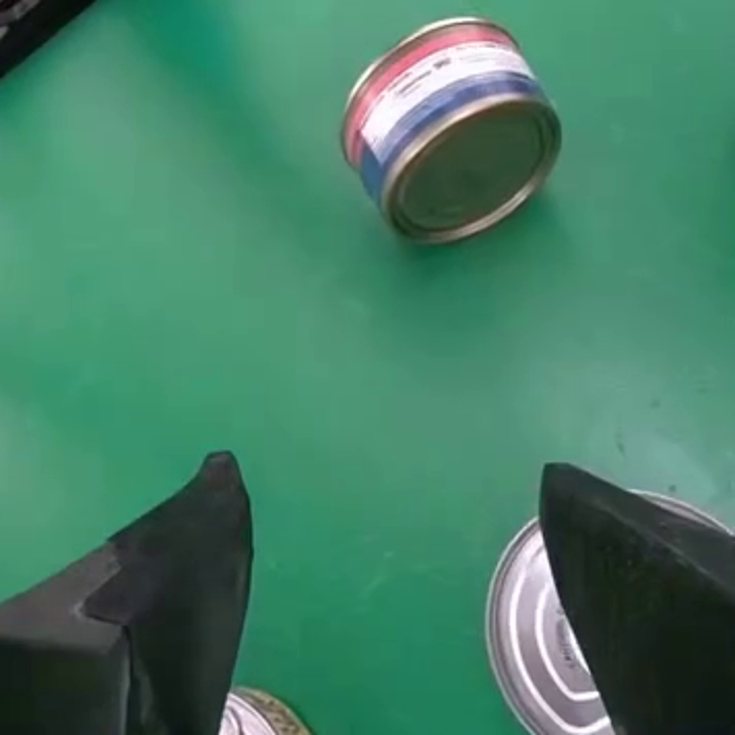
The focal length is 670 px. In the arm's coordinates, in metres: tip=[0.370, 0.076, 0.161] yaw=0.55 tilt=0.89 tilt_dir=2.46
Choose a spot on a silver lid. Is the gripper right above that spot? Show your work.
Silver lid: at (537, 634)
Where the gripper would land: (523, 598)
Gap right in the picture ~ 0.003 m
Gap up in the picture ~ -0.012 m
Picture right, in the arm's axes = (cos(yaw), sin(yaw)) = (cos(0.55), sin(0.55)) = (0.853, 0.523)
Picture up, in the arm's axes = (-sin(yaw), cos(yaw)) = (-0.523, 0.853)
Move = gap right * picture right + gap up * picture up = 0.003 * (0.853, 0.523) + (-0.012) * (-0.523, 0.853) = (0.009, -0.009) m
Goal = tip + move = (0.370, 0.076) + (0.009, -0.009) = (0.379, 0.067) m
Distance to move = sqrt(0.009**2 + (-0.009)**2) = 0.013 m
Lined up (within 0.02 m)? 0.013 < 0.02, so yes
